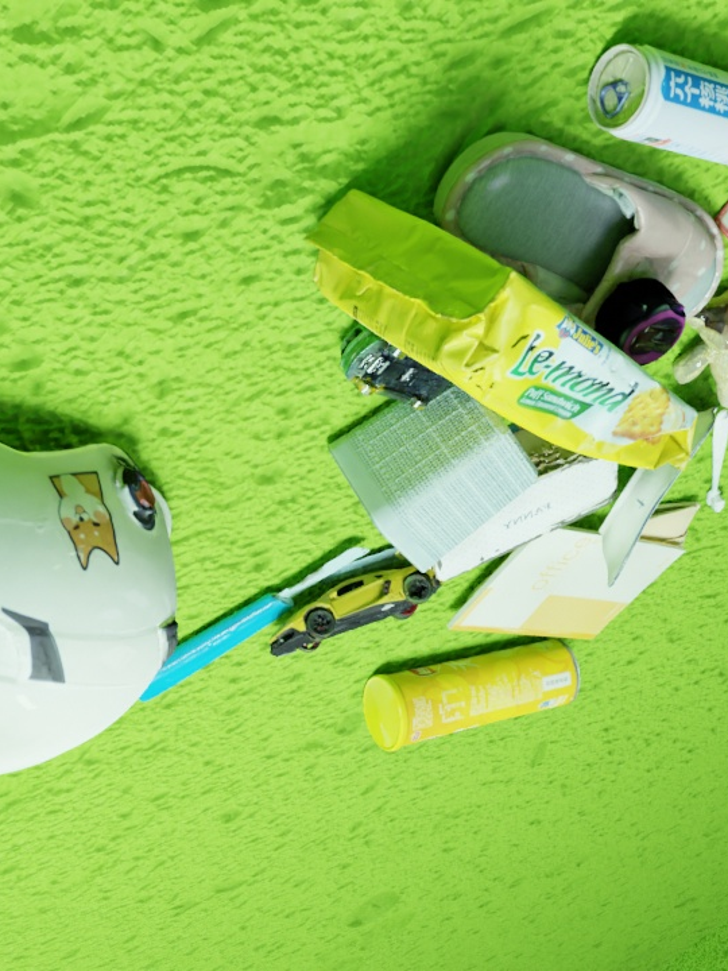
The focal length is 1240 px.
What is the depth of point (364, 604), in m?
0.98
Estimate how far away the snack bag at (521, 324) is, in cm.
74.1
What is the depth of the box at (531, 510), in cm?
97.1
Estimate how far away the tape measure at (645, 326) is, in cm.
80.6
